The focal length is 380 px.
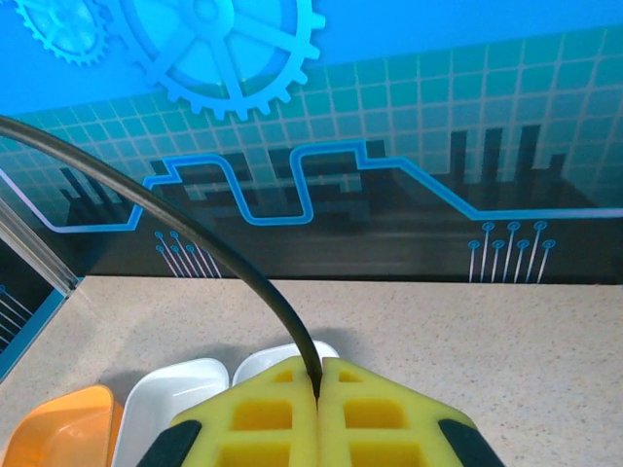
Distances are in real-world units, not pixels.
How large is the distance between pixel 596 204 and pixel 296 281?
1.666 feet

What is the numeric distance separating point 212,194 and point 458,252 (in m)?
0.432

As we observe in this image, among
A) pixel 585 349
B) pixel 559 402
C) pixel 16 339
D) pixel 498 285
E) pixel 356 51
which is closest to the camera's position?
pixel 356 51

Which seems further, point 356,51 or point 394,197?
point 394,197

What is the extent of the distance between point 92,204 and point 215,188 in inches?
11.00

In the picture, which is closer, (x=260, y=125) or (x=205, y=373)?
(x=260, y=125)

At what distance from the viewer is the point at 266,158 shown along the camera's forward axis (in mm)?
588

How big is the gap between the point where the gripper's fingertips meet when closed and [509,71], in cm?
46.9

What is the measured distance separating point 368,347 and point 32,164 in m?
0.689

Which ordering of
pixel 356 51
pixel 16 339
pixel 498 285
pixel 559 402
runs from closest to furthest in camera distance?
pixel 356 51 < pixel 559 402 < pixel 498 285 < pixel 16 339

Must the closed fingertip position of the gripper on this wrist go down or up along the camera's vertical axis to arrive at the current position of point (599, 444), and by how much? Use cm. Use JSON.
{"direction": "down", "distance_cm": 22.0}

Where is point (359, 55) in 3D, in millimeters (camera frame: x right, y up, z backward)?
(57, 220, -459)

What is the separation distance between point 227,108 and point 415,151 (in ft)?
0.895

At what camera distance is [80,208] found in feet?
2.480

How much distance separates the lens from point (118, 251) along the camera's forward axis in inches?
32.65

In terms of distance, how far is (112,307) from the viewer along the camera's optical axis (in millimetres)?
821

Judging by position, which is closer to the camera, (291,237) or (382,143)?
(382,143)

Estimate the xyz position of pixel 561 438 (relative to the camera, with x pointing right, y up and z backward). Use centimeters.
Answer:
(31.4, -25.4, -47.7)

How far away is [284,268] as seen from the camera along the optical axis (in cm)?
75.7

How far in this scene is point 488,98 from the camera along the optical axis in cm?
46.2

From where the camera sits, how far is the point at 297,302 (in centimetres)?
72.5

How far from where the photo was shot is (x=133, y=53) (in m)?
0.511

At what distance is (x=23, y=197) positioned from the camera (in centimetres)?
76.4

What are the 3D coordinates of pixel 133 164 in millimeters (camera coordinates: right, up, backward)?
(-307, 124, -650)

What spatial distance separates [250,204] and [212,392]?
0.317m

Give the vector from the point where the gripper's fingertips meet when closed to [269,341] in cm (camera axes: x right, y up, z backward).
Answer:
(-7.9, -15.0, -58.1)

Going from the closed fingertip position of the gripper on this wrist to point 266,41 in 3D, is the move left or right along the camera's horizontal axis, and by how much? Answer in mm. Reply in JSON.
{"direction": "left", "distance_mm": 59}
